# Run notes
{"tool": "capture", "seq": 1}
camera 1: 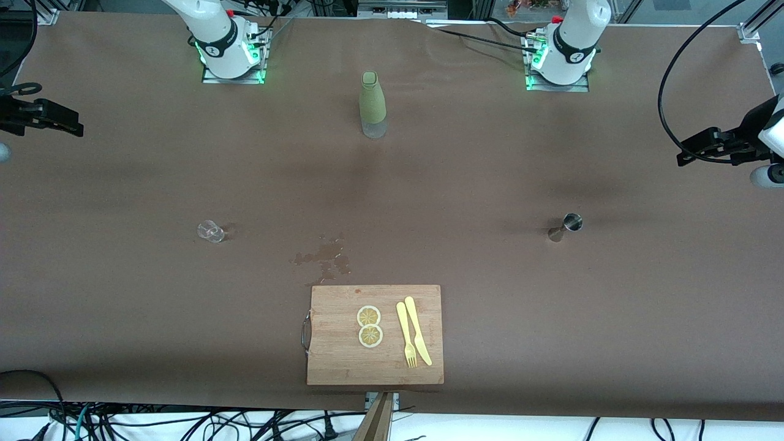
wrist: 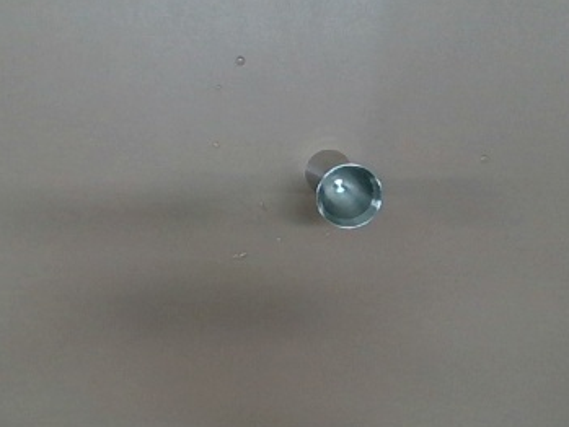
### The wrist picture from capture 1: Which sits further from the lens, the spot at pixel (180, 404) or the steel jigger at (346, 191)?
the spot at pixel (180, 404)

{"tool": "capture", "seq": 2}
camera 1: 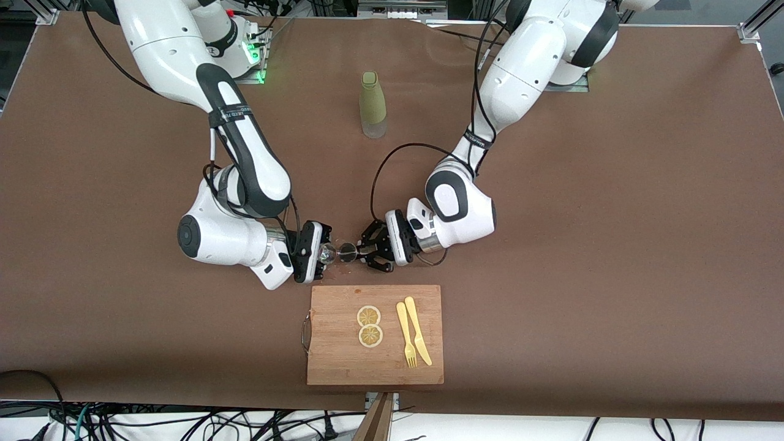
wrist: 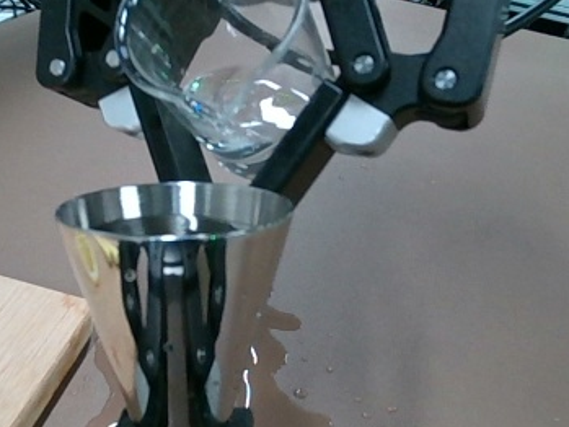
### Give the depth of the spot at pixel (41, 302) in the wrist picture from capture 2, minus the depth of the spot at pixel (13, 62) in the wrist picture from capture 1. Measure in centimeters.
-25.1 cm

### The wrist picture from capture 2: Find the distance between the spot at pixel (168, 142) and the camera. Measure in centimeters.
19.4 cm

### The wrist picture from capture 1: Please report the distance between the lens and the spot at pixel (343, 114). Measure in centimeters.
56.1 cm

